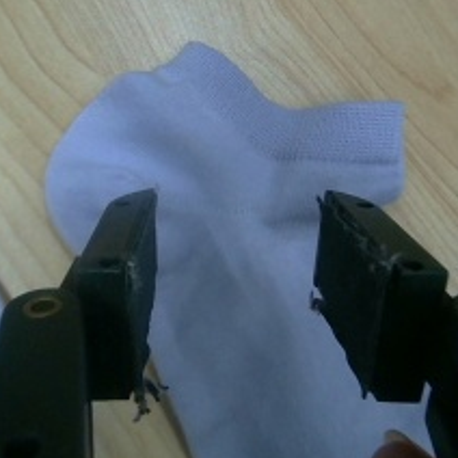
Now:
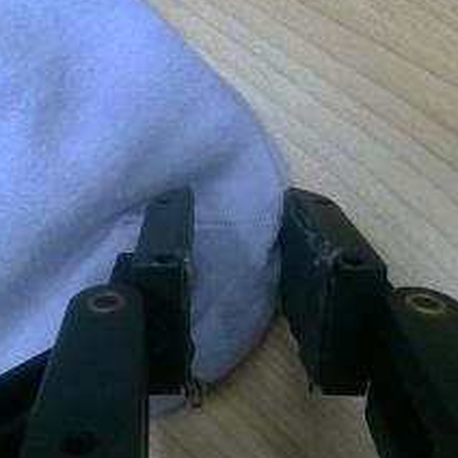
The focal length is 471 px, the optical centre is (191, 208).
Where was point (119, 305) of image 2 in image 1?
on the gripper
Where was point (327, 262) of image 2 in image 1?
on the gripper
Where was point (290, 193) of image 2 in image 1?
on the gripper
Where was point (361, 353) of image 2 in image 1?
on the gripper
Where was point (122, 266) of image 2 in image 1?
on the gripper
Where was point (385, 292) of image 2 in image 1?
on the gripper
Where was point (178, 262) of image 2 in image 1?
on the gripper
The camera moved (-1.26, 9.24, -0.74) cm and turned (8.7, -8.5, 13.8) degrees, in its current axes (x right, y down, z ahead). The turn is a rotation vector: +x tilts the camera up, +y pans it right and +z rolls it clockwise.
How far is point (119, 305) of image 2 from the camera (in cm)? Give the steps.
In image 1: it moves with the camera, so can't triangulate
Depth ≈ 6.8 cm
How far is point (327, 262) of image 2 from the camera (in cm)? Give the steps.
In image 1: it moves with the camera, so can't triangulate
Depth ≈ 7.1 cm
